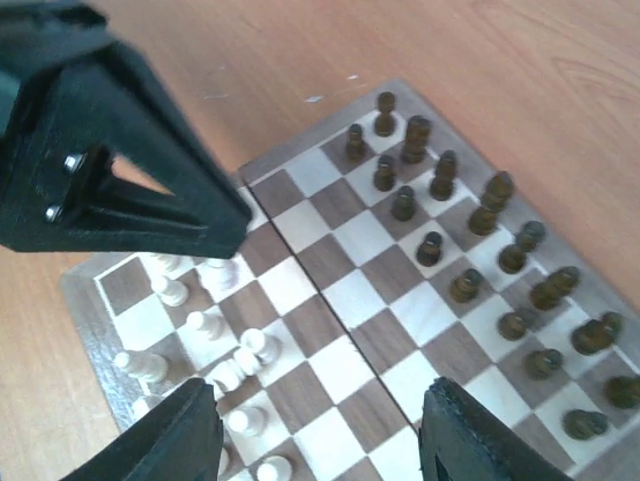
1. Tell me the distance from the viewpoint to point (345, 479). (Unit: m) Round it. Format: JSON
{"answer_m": 0.24}
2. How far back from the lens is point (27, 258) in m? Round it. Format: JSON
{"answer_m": 0.34}
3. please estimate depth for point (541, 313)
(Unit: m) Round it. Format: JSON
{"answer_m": 0.27}
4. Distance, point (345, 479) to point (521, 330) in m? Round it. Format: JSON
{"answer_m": 0.12}
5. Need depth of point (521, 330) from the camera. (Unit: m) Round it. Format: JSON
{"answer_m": 0.24}
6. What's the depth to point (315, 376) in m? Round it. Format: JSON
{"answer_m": 0.26}
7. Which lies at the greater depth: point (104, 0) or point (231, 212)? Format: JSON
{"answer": "point (104, 0)"}
